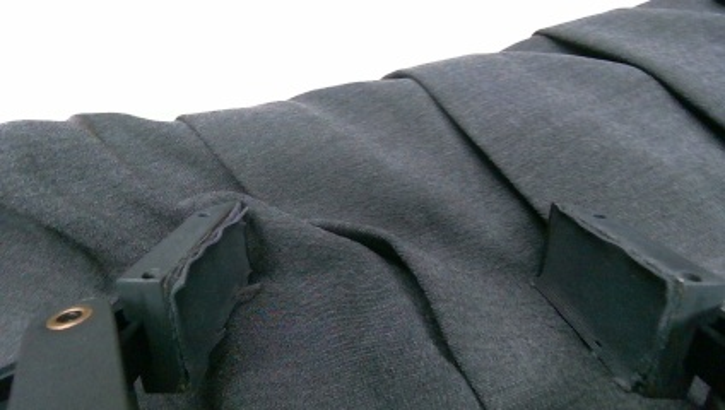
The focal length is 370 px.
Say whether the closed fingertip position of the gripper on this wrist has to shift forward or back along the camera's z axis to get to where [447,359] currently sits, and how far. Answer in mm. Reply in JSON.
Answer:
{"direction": "back", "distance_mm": 25}

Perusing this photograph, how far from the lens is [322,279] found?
0.099 m

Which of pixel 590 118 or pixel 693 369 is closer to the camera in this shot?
pixel 693 369

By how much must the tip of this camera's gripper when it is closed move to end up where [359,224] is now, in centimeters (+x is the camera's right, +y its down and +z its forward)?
(-1.0, -0.2, -0.4)

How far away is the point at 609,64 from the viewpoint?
0.150 meters

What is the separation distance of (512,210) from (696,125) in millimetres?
87

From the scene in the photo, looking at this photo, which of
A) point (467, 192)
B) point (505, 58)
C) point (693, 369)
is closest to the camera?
point (693, 369)

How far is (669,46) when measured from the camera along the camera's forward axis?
0.161 meters

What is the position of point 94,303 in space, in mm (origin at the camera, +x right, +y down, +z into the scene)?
(-46, 17, 63)

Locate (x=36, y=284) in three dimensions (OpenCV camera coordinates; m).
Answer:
(-0.088, 0.021, 0.100)

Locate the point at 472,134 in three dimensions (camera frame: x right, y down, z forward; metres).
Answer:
(0.038, -0.024, 0.127)

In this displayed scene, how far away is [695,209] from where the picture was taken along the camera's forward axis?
0.351 ft

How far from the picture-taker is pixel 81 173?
113mm

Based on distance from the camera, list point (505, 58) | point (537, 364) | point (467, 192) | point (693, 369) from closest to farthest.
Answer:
point (693, 369) < point (537, 364) < point (467, 192) < point (505, 58)

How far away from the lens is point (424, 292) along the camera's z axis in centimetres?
9.6

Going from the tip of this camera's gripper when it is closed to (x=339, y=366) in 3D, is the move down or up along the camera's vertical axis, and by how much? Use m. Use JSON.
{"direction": "down", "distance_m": 0.031}

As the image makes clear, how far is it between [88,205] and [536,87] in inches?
6.19

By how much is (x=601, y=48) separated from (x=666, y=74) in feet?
0.092

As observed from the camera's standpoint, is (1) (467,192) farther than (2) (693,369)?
Yes

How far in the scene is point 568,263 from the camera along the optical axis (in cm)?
8.8

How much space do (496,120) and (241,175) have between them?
8.9cm

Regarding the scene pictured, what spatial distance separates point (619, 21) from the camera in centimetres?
17.1

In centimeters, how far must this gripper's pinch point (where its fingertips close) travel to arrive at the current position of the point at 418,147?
3.4

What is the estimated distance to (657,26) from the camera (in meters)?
0.168

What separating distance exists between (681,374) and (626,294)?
1.5 centimetres

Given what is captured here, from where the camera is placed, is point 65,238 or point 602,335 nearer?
point 602,335
